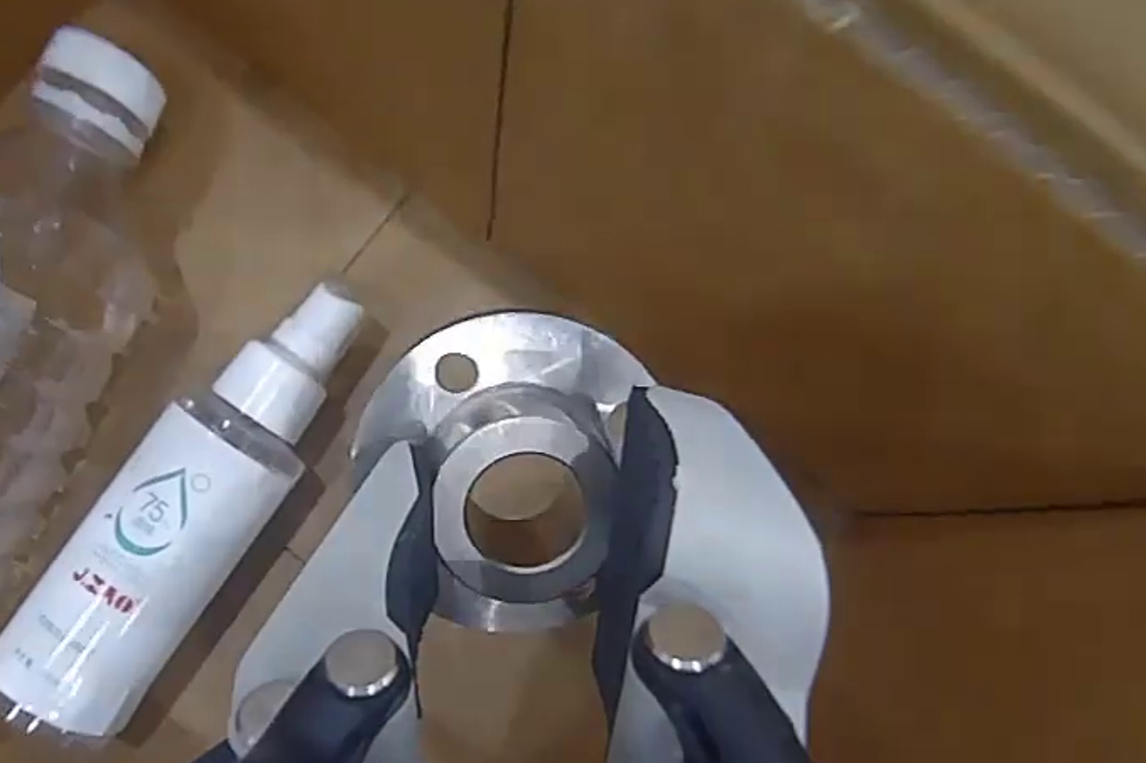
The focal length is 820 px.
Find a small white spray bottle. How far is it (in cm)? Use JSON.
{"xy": [198, 490], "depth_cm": 20.0}
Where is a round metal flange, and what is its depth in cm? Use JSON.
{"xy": [483, 390], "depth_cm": 12.9}
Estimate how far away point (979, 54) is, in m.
0.086
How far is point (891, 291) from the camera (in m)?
0.125
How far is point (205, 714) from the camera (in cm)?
22.9
